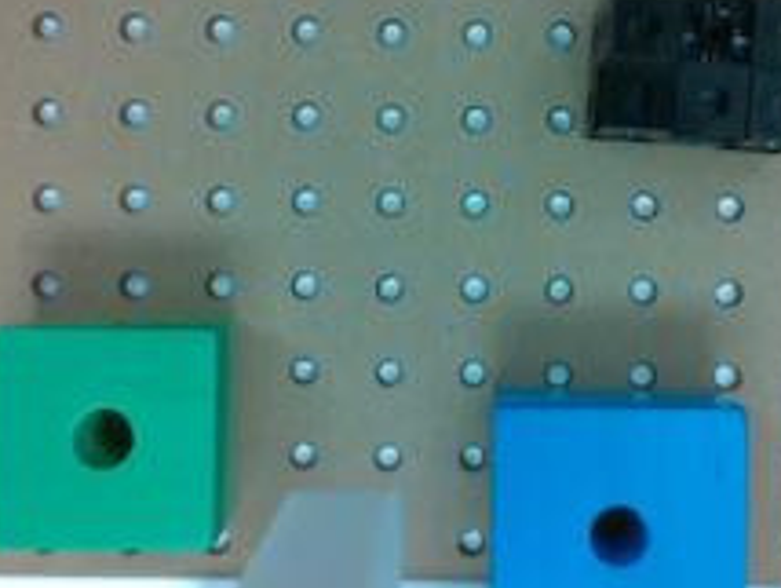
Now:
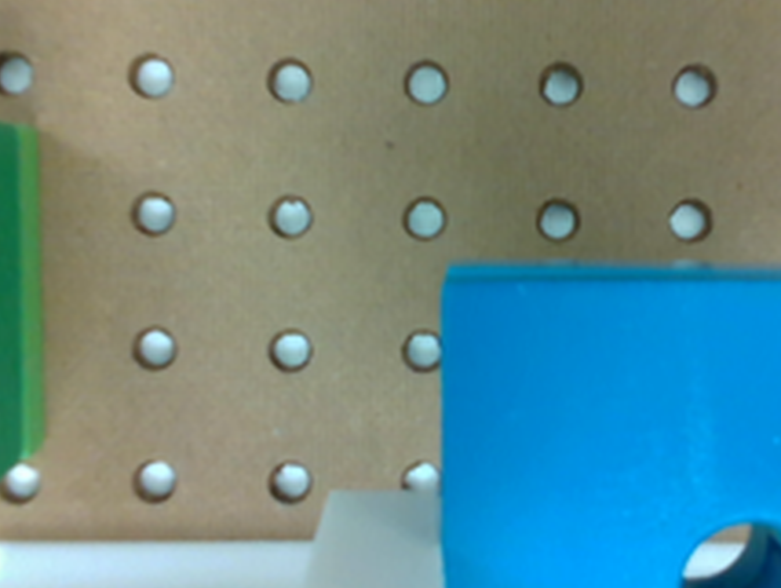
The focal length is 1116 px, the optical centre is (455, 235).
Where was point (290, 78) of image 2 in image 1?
[389, 285]
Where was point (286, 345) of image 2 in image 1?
[385, 453]
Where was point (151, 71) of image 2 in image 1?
[304, 281]
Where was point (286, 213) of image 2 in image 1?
[385, 370]
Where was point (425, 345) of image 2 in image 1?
[473, 453]
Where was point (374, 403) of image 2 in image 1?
[441, 491]
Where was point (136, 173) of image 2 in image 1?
[294, 346]
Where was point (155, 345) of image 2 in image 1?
[302, 452]
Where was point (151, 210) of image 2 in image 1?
[302, 368]
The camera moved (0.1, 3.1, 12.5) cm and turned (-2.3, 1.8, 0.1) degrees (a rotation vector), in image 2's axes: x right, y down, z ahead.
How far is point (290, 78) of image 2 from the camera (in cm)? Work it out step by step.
In image 1: (389, 285)
Lens distortion: small
With the camera's turn undone = (389, 285) rotated by (2.3, -1.8, -0.1) degrees = (354, 240)
Shift in y = 240 - 78 = 162 px
Pixels from centre = 240 - 235 = 5 px
Depth = (focal length × move down - pixels from centre × move ahead) / shift = (1116 × 3.1 - 5 × 12.5) / 162 = (3459.6 - 62.5) / 162 = 3397.1 / 162 = 21.0 cm
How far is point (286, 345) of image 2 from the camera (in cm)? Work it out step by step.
In image 1: (385, 453)
Lens distortion: small
With the camera's turn undone = (385, 453) rotated by (2.3, -1.8, -0.1) degrees = (351, 407)
Shift in x = 351 - 286 = 65 px
Pixels from centre = 351 - 455 = -104 px
Depth = (focal length × move right - pixels from centre × move ahead) / shift = (1116 × 0.1 - (-104) × 12.5) / 65 = (111.6 - (-1300)) / 65 = 1411.6 / 65 = 21.7 cm
